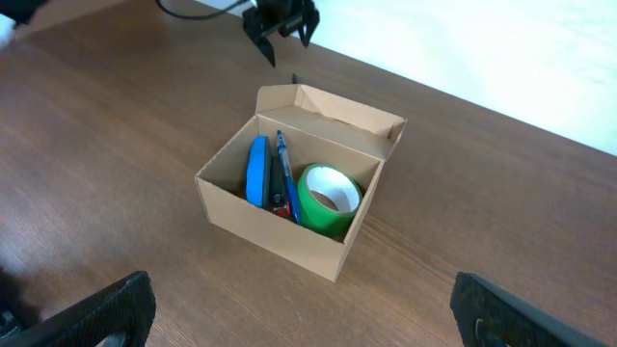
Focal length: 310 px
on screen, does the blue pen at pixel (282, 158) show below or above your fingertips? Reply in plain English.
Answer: In the photo, the blue pen at pixel (282, 158) is above the fingertips.
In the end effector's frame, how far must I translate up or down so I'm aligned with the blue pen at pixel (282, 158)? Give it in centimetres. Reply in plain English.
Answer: The TCP, moving up or down in the gripper frame to center on the blue pen at pixel (282, 158), needs to go 8.7 cm down.
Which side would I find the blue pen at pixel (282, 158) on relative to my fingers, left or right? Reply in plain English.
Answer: For alignment with the blue pen at pixel (282, 158), the direction of travel is left.
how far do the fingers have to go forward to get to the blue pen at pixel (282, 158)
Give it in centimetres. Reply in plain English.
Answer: Counting only the direction the gripper points, the blue pen at pixel (282, 158) is ahead of the jaw tips by 32.1 cm.
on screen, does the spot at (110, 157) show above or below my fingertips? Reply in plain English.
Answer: The spot at (110, 157) appears above the fingertips in the 2D image.
